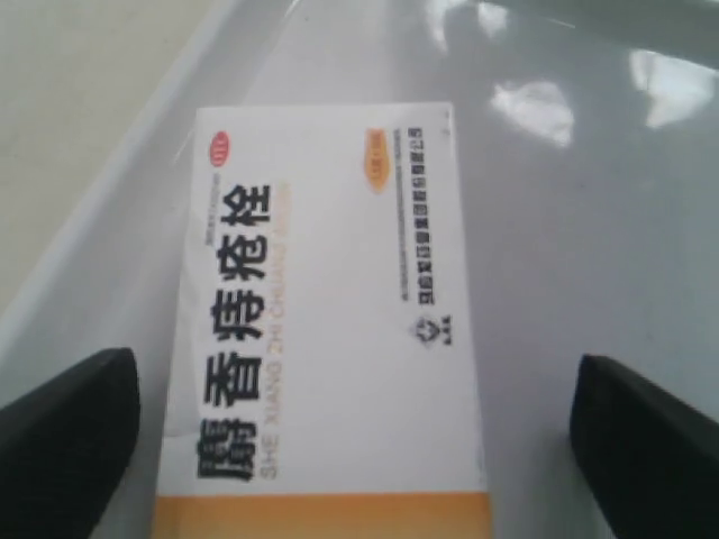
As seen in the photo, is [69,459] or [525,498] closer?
[69,459]

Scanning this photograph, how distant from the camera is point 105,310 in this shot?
0.452ft

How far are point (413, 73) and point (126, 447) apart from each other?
0.12 m

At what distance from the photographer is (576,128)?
0.16 m

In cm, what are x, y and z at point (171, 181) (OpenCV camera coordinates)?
(-5.0, -1.7, 15.0)

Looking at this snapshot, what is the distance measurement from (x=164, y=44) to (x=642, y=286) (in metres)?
0.15

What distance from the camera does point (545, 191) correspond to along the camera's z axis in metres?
0.15

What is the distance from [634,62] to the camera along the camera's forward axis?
0.17 meters

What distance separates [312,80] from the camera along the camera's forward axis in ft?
0.54

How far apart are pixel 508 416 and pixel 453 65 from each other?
10.0 centimetres

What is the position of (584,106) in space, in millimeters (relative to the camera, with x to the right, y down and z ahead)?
(65, -39, 159)

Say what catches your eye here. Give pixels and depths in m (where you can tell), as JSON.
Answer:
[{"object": "tray", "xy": [584, 225], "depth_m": 0.145}, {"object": "medicine box", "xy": [326, 314]}]

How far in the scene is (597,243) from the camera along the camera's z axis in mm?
143

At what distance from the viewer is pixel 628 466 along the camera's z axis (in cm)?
9.9

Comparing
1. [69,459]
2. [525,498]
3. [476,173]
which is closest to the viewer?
[69,459]

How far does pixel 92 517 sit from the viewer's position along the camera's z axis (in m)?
0.10

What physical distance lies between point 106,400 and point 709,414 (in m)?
0.13

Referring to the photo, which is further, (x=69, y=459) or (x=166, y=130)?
(x=166, y=130)
